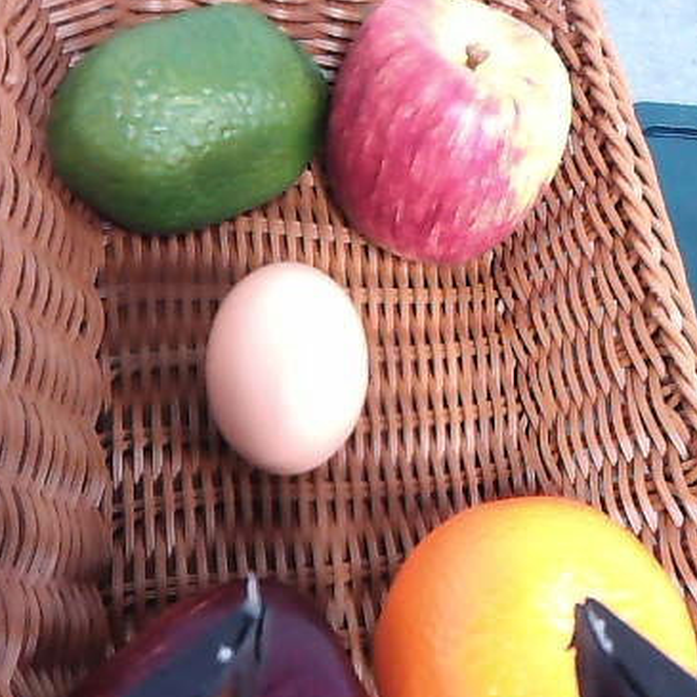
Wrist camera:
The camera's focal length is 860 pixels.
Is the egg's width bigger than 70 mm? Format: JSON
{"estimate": false}
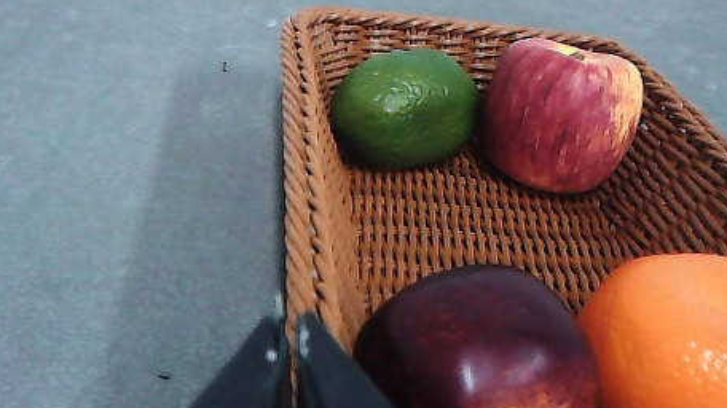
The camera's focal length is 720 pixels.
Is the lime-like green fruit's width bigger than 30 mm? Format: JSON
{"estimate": true}
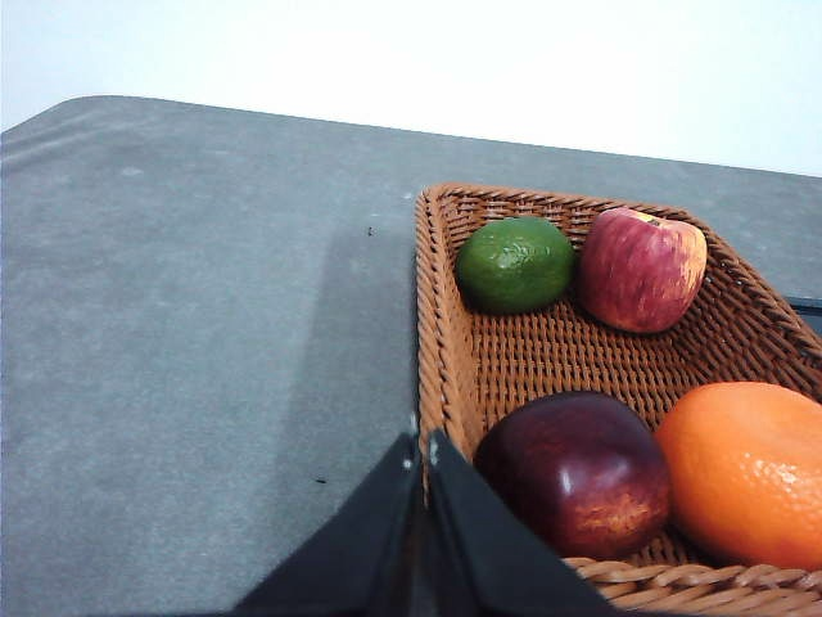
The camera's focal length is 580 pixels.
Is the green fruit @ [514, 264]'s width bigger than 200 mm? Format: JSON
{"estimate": false}
